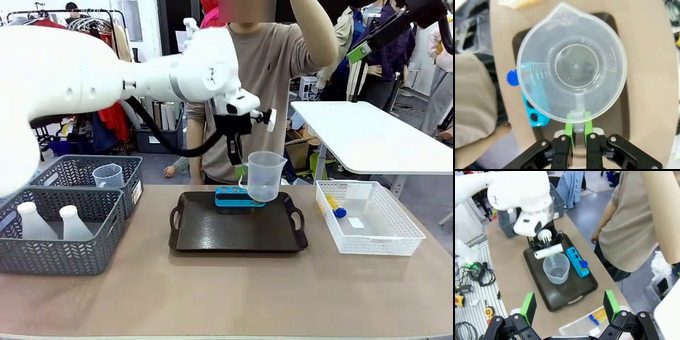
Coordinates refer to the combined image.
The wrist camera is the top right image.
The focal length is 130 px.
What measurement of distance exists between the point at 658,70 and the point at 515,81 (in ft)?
1.273

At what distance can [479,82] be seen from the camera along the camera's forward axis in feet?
1.241

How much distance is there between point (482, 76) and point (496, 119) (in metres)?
0.197

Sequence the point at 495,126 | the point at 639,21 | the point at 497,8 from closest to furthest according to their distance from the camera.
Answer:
the point at 639,21
the point at 497,8
the point at 495,126

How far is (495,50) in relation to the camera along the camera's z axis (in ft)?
1.188

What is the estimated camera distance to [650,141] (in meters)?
0.360

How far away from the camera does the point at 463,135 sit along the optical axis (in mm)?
288

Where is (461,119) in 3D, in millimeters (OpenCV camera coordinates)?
(-326, 102, 282)

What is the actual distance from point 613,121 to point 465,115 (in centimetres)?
46.1

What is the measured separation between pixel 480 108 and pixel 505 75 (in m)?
0.156

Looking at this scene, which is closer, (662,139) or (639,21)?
(639,21)

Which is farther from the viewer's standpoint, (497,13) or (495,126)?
(495,126)

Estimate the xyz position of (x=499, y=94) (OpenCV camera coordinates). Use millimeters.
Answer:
(-294, 34, 487)

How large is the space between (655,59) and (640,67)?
0.197ft

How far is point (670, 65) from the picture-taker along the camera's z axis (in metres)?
0.310

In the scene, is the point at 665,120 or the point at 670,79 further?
the point at 665,120

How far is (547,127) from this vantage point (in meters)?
0.384

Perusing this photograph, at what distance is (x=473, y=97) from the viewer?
0.342 metres

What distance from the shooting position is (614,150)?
0.091m

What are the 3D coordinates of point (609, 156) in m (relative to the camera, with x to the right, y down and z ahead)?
(0.035, 0.059, 0.094)

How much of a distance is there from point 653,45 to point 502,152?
2.157m

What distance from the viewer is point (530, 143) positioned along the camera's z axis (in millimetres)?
409

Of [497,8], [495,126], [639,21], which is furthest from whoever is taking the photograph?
[495,126]
